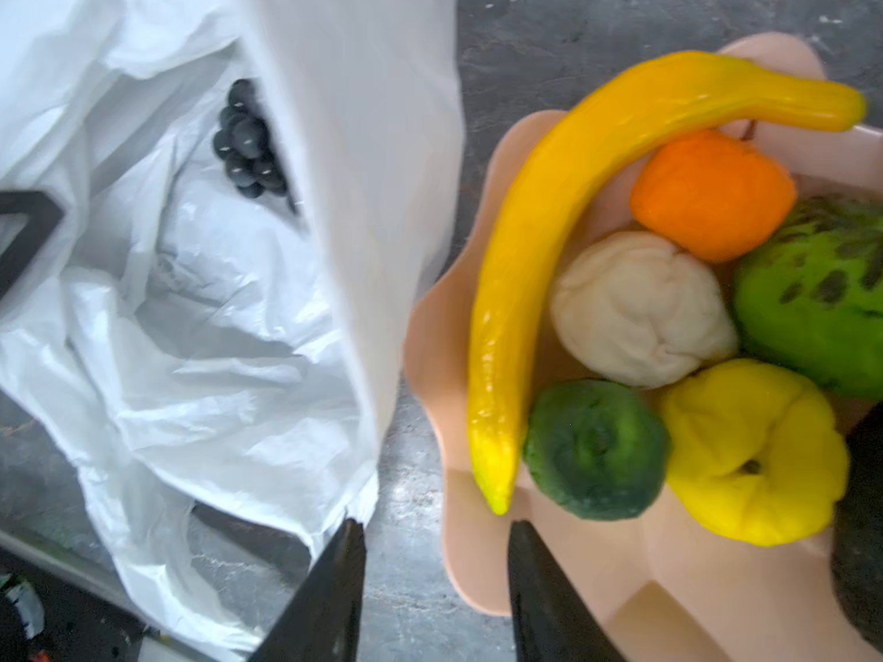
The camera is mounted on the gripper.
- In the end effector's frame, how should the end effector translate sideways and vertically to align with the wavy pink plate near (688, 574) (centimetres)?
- The gripper should go 11.7 cm right and 9.3 cm down.
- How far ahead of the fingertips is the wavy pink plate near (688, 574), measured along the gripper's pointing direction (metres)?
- 0.047 m more.
